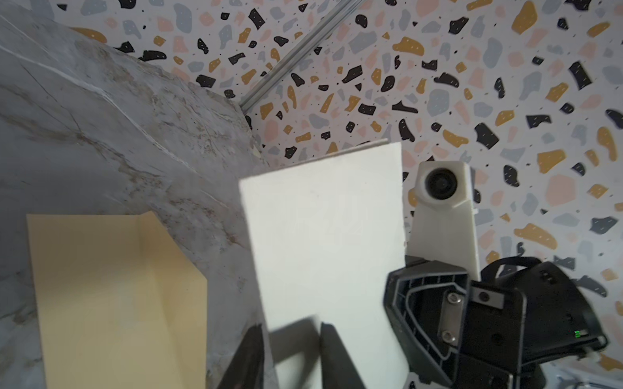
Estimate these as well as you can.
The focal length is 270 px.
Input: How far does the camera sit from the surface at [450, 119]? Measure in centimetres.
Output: I'd estimate 66.2 cm.
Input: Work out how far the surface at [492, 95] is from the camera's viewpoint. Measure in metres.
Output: About 0.634 m.
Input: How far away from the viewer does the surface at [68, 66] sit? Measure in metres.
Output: Somewhere near 0.351 m.
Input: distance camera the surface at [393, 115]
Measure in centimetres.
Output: It's about 69.9 cm away.
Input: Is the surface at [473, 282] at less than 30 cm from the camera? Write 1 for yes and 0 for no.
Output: 1
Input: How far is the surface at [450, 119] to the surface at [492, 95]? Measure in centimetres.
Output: About 9.4 cm apart.
